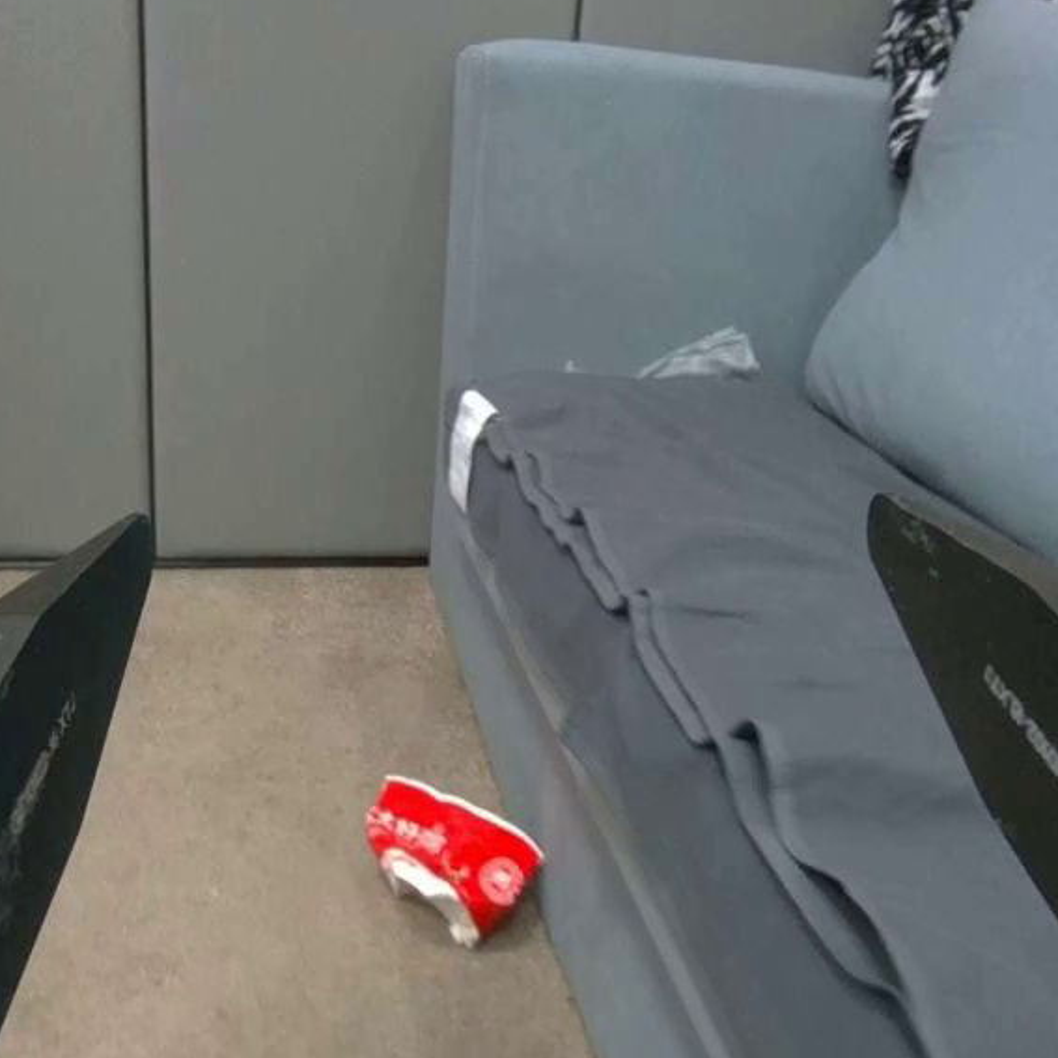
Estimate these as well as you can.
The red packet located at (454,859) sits 33.6 in from the camera.
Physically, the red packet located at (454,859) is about 6.2 in in length.
